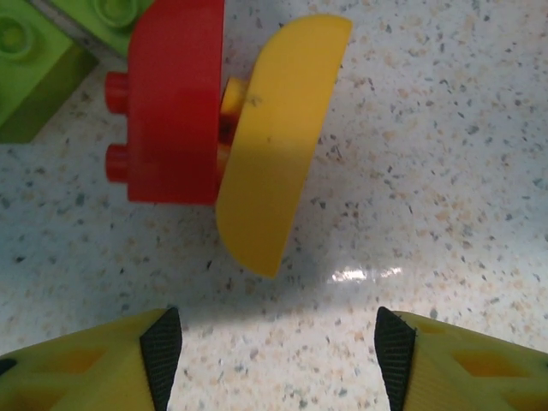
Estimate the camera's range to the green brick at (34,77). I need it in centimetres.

7.5cm

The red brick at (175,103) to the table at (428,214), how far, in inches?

3.9in

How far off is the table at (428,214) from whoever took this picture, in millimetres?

124mm

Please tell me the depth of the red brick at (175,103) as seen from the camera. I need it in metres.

0.071m

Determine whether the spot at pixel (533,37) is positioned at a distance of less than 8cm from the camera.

Nope

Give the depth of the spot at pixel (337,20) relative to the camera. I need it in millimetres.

74mm

